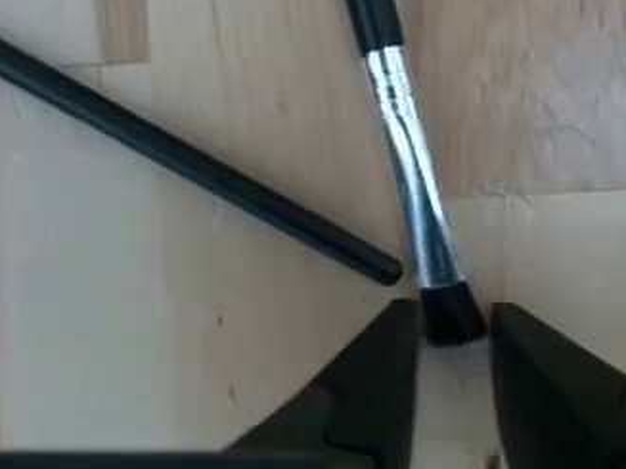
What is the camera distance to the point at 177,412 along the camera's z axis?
0.107 metres

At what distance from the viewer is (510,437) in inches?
3.45

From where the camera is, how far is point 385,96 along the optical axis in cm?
9.6

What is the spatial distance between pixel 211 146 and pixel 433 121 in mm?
35

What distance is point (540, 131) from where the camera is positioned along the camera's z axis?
94 millimetres

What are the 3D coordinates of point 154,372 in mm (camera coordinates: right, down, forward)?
(-25, 22, 106)

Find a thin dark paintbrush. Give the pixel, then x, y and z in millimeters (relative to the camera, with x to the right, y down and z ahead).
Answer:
(395,85), at (13, -23, 95)

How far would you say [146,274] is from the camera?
10.4cm

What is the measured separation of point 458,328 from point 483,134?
0.031 metres

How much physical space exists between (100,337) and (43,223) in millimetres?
20

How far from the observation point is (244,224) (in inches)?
3.98

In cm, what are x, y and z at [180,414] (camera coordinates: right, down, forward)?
(-2.1, 3.0, 10.7)

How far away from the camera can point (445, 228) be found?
97mm

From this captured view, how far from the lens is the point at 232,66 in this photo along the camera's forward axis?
0.098m

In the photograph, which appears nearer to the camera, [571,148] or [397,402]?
[397,402]

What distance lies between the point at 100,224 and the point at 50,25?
1.24 inches

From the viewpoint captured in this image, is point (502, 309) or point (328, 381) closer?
point (328, 381)
